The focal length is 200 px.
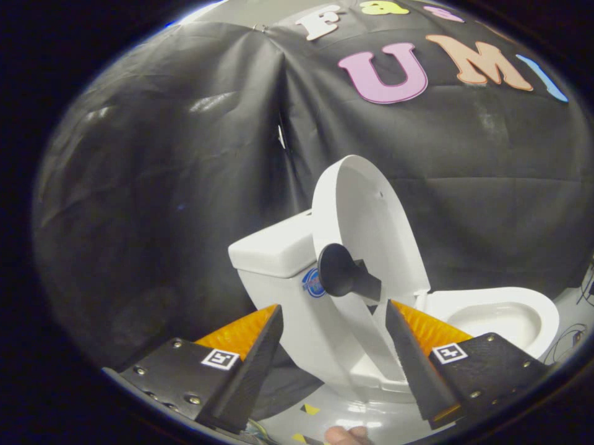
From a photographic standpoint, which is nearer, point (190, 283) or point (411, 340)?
point (411, 340)

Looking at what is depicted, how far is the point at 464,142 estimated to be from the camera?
42.7 cm

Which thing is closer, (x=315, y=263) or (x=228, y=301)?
(x=315, y=263)

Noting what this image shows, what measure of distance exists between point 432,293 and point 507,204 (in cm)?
42.7

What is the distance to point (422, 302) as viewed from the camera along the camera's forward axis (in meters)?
0.398

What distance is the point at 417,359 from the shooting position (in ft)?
0.204

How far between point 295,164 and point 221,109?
358mm

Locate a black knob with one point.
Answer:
[343,274]

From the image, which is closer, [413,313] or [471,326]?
[413,313]

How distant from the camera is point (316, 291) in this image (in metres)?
0.218

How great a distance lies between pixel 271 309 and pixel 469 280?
78.9 cm

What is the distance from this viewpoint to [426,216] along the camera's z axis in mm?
593

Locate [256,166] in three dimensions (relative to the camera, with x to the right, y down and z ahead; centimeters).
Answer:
(-12.8, -19.4, 59.1)

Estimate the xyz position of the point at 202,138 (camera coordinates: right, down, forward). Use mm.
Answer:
(-300, -292, 523)

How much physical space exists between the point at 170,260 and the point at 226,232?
19.6 cm

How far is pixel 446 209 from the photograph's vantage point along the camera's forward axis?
0.538 m

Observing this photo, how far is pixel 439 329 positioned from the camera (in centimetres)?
8.0

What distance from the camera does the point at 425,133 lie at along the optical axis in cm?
50.5

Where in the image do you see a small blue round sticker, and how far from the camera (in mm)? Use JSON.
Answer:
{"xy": [312, 284], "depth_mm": 214}
